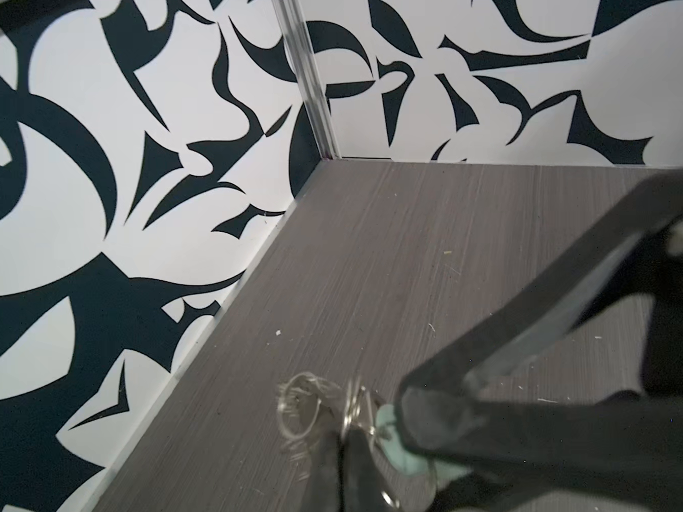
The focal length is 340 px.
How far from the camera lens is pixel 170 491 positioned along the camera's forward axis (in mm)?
375

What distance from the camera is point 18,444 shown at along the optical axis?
348mm

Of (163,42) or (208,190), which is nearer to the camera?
(163,42)

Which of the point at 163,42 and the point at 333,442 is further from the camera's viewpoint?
the point at 163,42

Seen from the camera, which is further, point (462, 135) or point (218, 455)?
point (462, 135)

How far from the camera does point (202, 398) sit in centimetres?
44.1

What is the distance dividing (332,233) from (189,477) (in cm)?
37.7

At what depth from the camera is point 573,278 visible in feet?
0.234

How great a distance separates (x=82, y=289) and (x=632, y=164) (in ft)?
2.726

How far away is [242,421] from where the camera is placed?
0.408 m

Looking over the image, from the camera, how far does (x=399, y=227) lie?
560 millimetres

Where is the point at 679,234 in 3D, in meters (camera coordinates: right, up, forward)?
(0.068, 0.004, 0.068)

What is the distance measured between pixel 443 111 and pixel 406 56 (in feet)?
0.375

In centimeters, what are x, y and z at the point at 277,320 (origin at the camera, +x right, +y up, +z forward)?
(-9.3, -8.8, 49.6)

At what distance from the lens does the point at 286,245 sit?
59.9 centimetres

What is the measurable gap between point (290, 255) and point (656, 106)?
599 millimetres

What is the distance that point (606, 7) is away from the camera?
1.508ft
